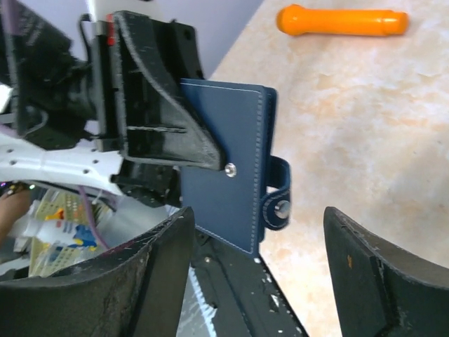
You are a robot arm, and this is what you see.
1. Determine how far the end effector tips are from the orange tube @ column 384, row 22.
(A) 92 centimetres
(B) 57 centimetres
(C) 35 centimetres
(C) 35 centimetres
2. Looking down the gripper's axis, how far ahead of the tips is the card holder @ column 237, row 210?
(A) 10 centimetres
(B) 2 centimetres
(C) 4 centimetres
(D) 6 centimetres
(B) 2 centimetres
3. aim check on the card holder, tolerance 2 centimetres
(A) Yes
(B) No
(B) No
